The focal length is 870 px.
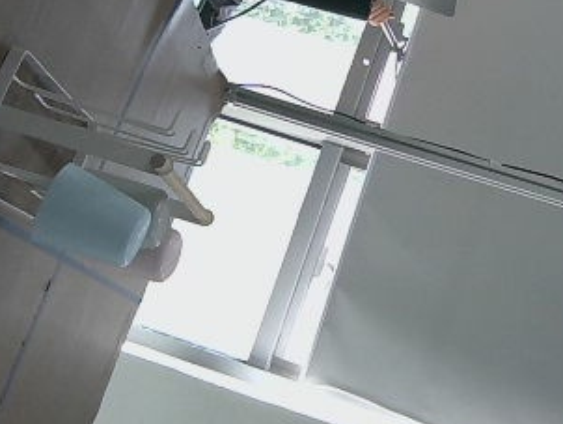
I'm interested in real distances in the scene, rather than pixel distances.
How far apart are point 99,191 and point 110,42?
0.971 feet

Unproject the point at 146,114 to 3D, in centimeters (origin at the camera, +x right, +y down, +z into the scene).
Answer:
(-18.3, -13.2, 118.4)

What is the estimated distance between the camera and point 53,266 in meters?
1.044

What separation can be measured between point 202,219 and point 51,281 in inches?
9.18

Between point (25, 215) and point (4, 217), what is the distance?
1.32 inches

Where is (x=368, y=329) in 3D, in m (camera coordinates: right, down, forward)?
(0.259, 0.349, 2.589)

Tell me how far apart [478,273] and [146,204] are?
1901 mm

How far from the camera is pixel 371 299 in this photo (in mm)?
2603

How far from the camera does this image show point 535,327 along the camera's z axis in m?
2.527

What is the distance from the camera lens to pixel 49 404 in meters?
1.183

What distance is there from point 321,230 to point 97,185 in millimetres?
2062

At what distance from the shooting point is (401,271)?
2604mm

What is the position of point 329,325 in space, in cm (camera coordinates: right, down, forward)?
(14.3, 34.0, 260.8)

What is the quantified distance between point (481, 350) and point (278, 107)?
1342 millimetres

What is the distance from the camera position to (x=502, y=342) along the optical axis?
8.306 feet

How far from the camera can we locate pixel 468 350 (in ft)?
8.337

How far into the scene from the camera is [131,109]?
1126mm

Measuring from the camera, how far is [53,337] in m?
1.118
